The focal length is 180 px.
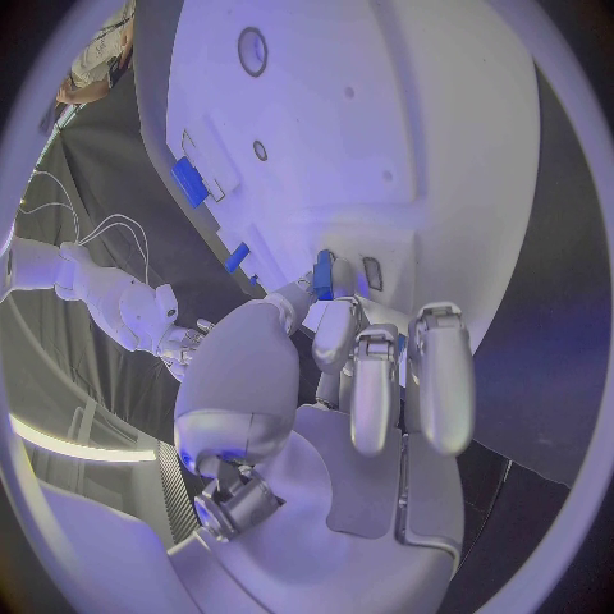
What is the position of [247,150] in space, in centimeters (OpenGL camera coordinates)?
(-4.9, 9.9, -11.0)

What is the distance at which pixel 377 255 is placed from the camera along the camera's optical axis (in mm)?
99

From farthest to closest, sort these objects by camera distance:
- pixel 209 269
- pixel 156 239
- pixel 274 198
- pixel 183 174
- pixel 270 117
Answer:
pixel 209 269
pixel 156 239
pixel 183 174
pixel 274 198
pixel 270 117

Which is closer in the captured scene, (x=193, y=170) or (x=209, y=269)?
(x=193, y=170)

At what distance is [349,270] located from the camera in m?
0.12

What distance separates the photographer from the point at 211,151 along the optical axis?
0.410ft

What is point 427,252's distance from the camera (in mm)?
80

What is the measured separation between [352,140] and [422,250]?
0.191ft

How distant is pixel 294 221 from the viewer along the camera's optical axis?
0.477 feet

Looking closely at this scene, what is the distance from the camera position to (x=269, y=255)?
0.748ft

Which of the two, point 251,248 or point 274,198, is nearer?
point 274,198

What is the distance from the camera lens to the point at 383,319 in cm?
15.3

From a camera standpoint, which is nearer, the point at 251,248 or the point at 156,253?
the point at 251,248

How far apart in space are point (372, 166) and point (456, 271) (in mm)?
62

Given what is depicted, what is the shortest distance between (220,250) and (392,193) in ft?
1.72

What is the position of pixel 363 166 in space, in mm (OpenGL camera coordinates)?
(25, 52, -68)

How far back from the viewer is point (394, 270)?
0.10 metres

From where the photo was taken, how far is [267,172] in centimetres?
11.1

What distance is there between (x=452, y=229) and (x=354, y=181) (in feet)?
0.17

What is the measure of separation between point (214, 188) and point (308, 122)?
135 mm

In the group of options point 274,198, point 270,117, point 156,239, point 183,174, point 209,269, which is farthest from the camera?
point 209,269

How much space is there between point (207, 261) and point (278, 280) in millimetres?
879

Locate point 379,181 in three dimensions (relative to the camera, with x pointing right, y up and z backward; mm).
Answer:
(32, 47, -68)
